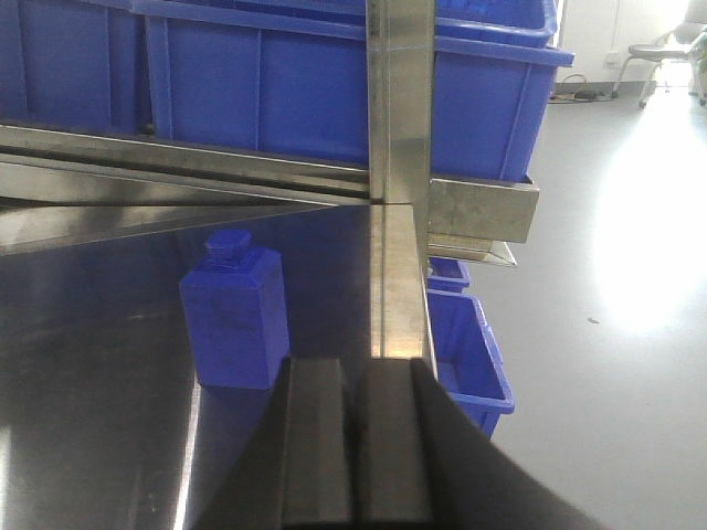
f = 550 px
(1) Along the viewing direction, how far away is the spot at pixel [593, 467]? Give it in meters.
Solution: ~1.16 m.
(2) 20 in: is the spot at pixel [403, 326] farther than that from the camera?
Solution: No.
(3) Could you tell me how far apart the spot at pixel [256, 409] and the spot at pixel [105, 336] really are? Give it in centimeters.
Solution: ~13 cm.
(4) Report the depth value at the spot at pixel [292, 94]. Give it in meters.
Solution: ~0.61 m.
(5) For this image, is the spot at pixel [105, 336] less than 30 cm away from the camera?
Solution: No.
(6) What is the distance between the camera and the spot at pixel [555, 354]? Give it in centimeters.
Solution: ~150 cm.
